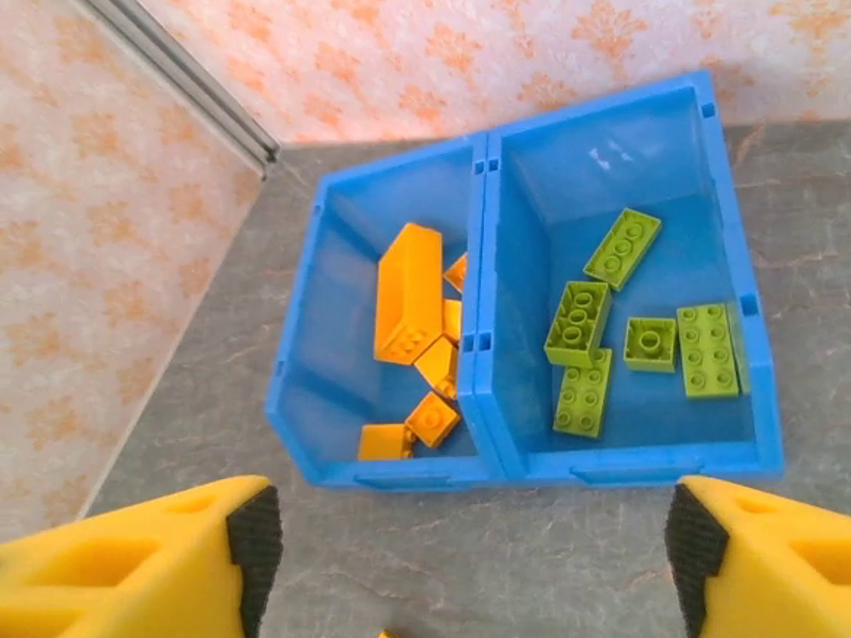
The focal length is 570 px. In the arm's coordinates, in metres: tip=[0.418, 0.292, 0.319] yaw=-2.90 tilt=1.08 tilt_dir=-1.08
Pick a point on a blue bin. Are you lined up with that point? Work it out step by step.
Blue bin: pixel (488, 308)
Going straight down, the gripper lands at: (693, 607)
Gap right in the image: about -0.074 m
Gap up in the image: about 0.154 m
Image right, in the arm's axes = (cos(yaw), sin(yaw)) = (cos(-2.90), sin(-2.90)) = (-0.971, -0.239)
Image up, in the arm's axes = (-sin(yaw), cos(yaw)) = (0.239, -0.971)
Move = gap right * image right + gap up * image up = -0.074 * (-0.971, -0.239) + 0.154 * (0.239, -0.971) = (0.109, -0.132) m
Target = tip + move = (0.418, 0.292) + (0.109, -0.132) = (0.527, 0.160) m
Distance to move = sqrt(0.109^2 + (-0.132)^2) = 0.171 m
Lined up (within 0.02 m)? 0.171 >= 0.02, so no
